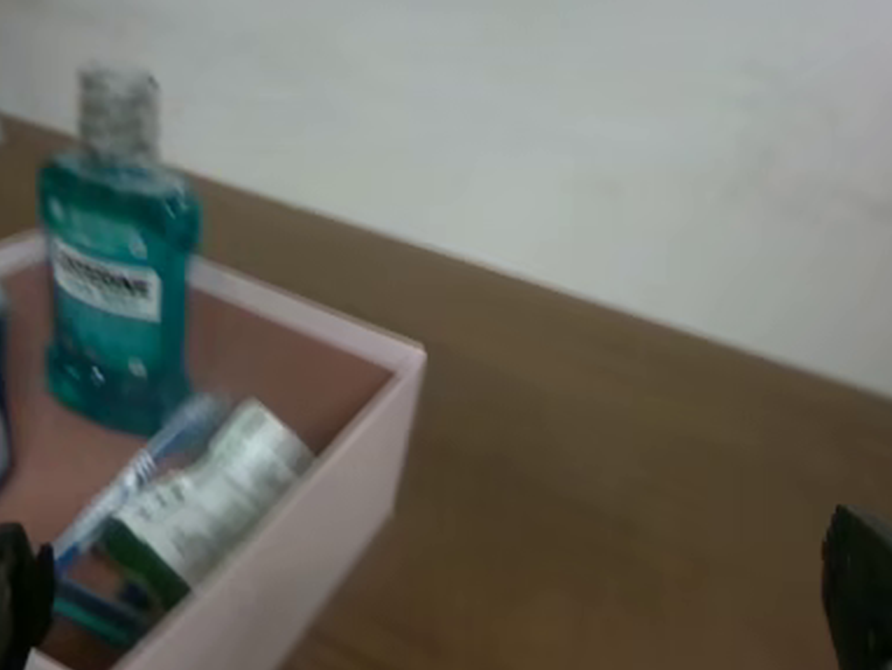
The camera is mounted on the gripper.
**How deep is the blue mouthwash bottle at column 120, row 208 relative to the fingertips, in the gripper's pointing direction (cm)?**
23.7 centimetres

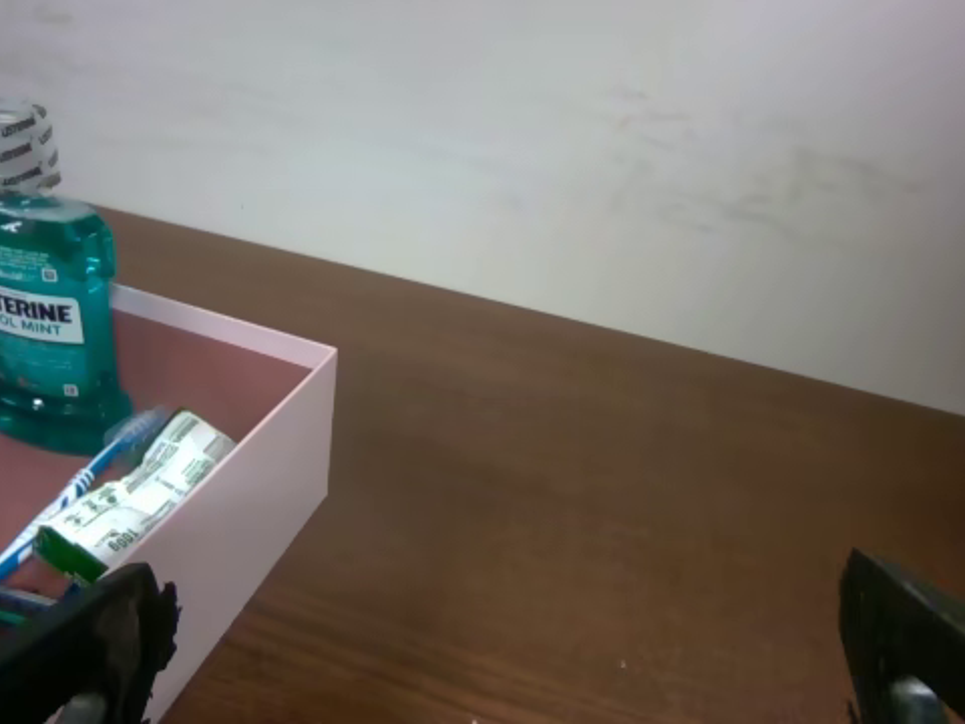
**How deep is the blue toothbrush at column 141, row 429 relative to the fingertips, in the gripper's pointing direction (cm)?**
21.8 centimetres

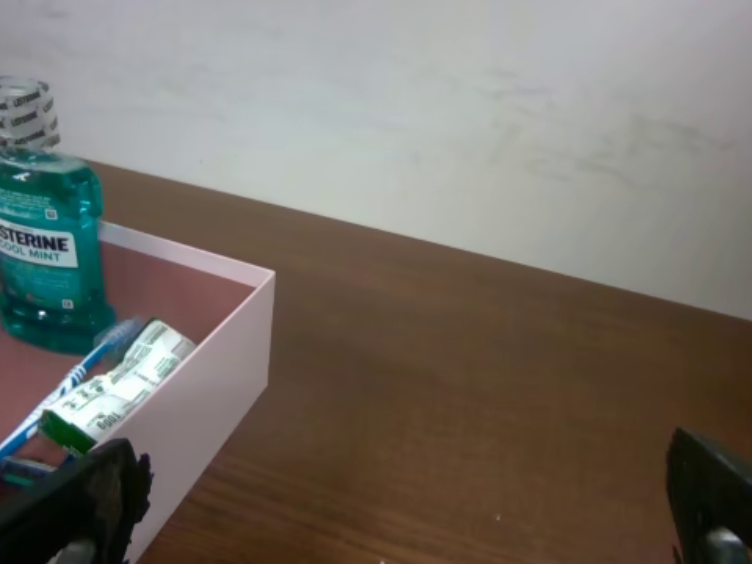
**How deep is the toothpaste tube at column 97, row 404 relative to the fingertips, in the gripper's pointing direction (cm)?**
14.3 centimetres

